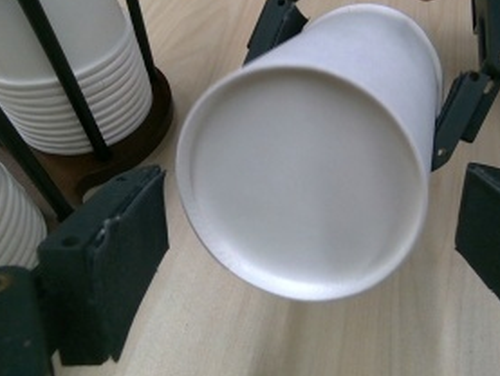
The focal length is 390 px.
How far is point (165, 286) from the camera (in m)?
0.17
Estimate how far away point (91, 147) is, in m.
0.21
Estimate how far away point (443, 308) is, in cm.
17.1
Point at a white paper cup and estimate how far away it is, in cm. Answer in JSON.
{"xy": [307, 136], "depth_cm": 7.9}
